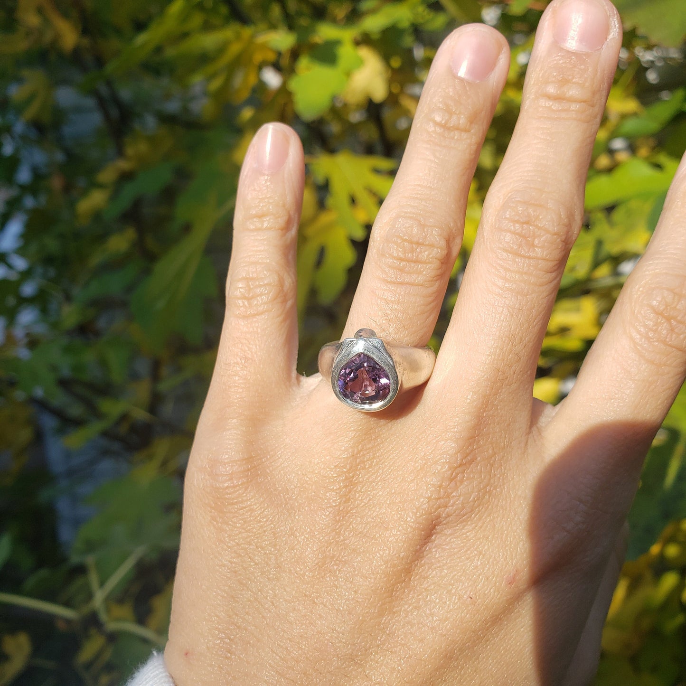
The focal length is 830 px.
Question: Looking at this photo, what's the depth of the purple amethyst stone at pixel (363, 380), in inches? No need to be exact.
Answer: Roughly 6 in.

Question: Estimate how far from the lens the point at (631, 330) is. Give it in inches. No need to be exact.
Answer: Roughly 7 in.

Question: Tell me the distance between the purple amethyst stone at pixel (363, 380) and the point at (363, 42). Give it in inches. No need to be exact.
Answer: Roughly 4 in.

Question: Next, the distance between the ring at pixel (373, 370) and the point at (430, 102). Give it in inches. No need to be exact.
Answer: Roughly 2 in.

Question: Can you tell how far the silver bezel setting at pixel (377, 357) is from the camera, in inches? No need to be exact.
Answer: Roughly 6 in.

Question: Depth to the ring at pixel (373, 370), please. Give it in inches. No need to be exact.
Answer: Roughly 6 in.

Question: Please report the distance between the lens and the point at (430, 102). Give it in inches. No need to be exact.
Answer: Roughly 7 in.

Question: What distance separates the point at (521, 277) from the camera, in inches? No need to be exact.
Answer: Roughly 7 in.

